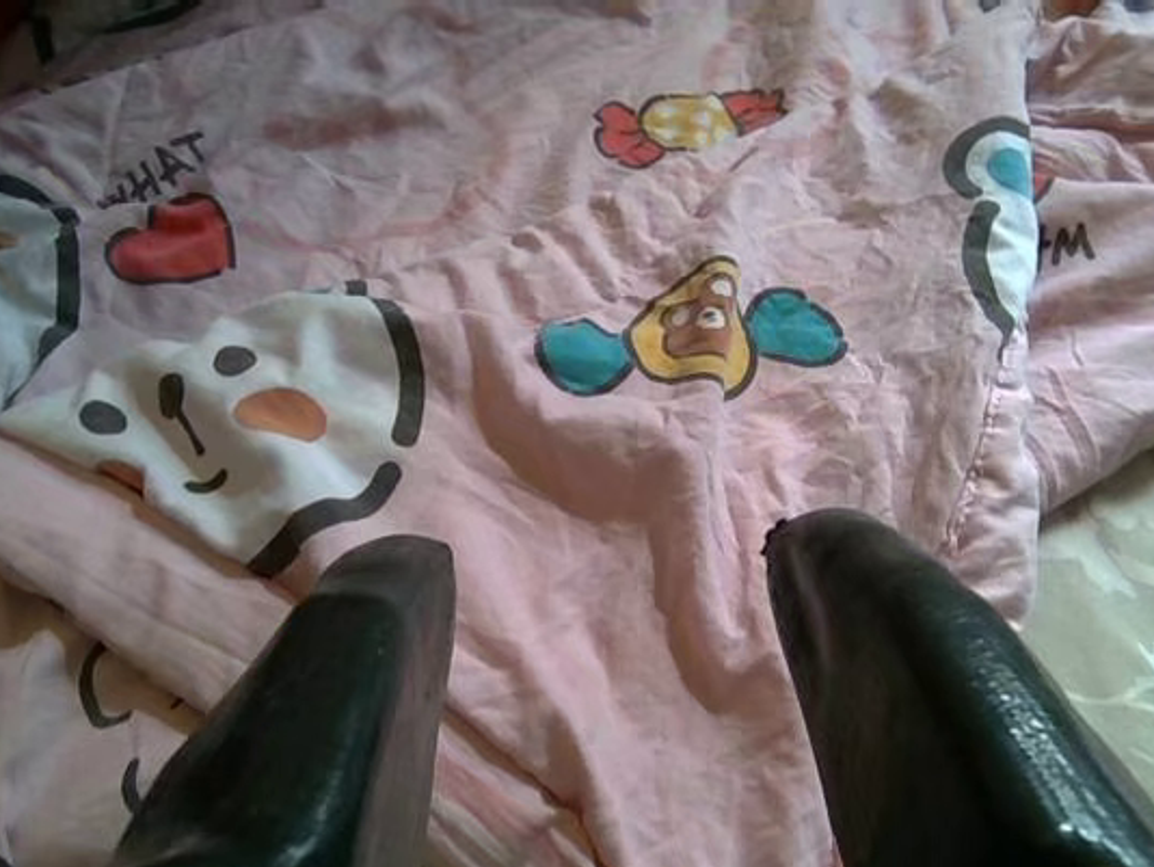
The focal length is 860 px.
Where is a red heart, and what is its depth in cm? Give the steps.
Position in the image: (173, 236)
Edge pixels: (106, 263), (229, 228)
Apparent size = √((229 − 106)² + (263 − 228)²) = 128 px
Actual size ≈ 6.4 cm
Depth = focal length × actual size / apparent size = 860 × 6.4 / 128 = 43.0 cm
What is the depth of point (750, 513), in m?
0.326
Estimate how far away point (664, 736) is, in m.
0.290
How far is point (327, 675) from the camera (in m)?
0.067
